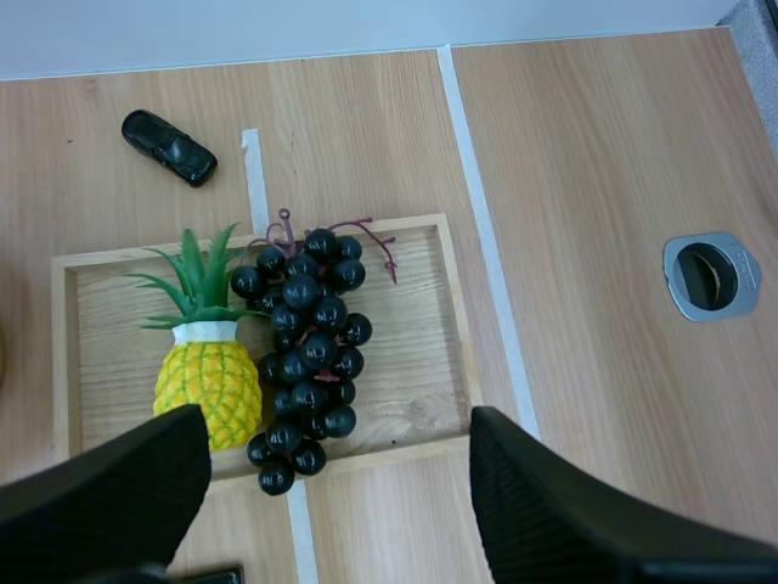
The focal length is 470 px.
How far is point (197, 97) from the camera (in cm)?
35.9
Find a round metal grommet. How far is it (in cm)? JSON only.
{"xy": [714, 275], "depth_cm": 37.4}
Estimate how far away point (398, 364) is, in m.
0.325
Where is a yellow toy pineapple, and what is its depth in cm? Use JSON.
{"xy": [208, 370], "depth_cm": 25.7}
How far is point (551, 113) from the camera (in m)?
0.390
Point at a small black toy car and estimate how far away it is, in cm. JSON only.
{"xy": [170, 149], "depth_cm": 32.7}
